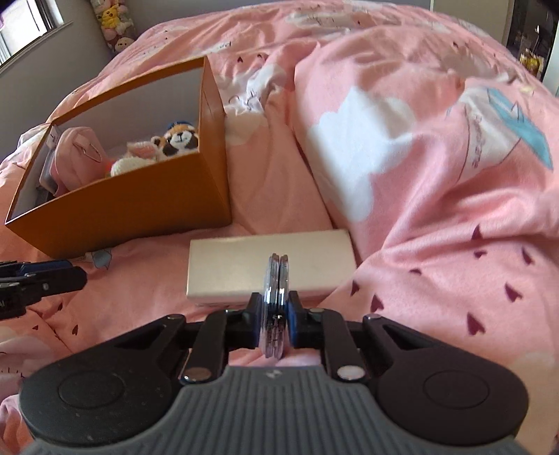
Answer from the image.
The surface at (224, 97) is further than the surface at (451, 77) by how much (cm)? 22.0 cm
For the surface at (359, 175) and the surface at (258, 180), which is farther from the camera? The surface at (258, 180)
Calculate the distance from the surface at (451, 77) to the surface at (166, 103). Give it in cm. 39.0 cm
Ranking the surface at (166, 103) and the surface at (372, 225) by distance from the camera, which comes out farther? The surface at (166, 103)
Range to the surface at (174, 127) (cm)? 29.2 cm
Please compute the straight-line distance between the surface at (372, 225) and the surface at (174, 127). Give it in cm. 25.7 cm
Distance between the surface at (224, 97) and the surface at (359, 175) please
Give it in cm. 32.8 cm
